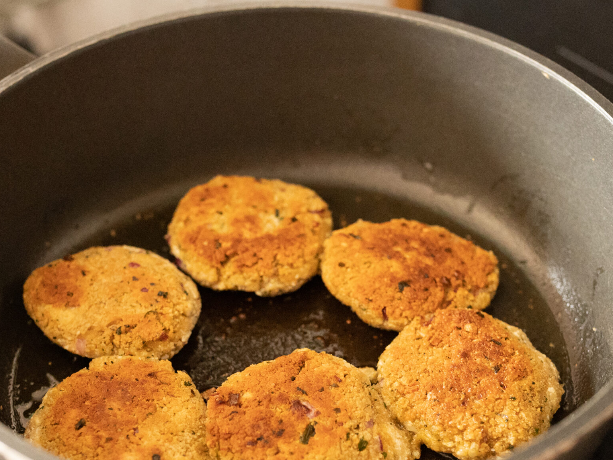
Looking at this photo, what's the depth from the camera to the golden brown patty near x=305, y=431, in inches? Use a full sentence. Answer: The golden brown patty near x=305, y=431 sits 13.0 inches from the camera.
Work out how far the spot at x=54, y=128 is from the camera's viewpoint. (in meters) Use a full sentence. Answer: In camera coordinates, the spot at x=54, y=128 has a depth of 0.396 meters.
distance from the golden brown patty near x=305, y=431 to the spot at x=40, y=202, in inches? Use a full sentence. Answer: Taking depth into account, the golden brown patty near x=305, y=431 and the spot at x=40, y=202 are 6.4 inches apart.
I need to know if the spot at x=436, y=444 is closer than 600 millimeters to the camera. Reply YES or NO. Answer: YES.
